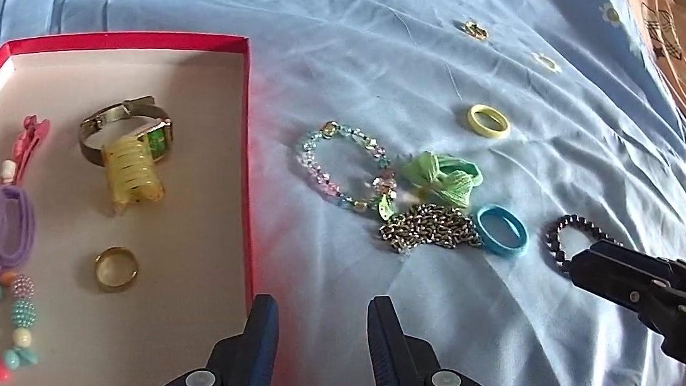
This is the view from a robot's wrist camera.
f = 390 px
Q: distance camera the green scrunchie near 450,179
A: 22.9 centimetres
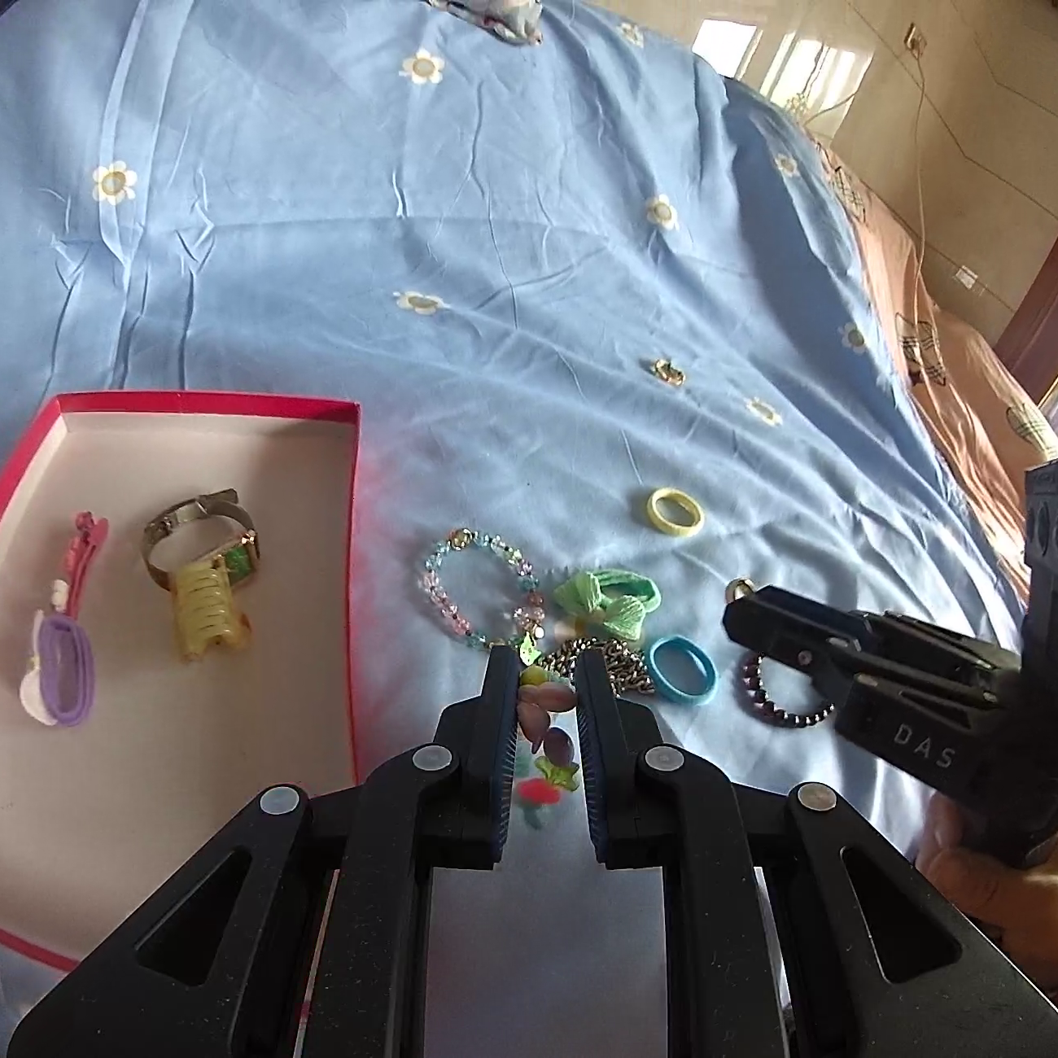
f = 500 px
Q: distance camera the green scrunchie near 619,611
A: 23.3 centimetres
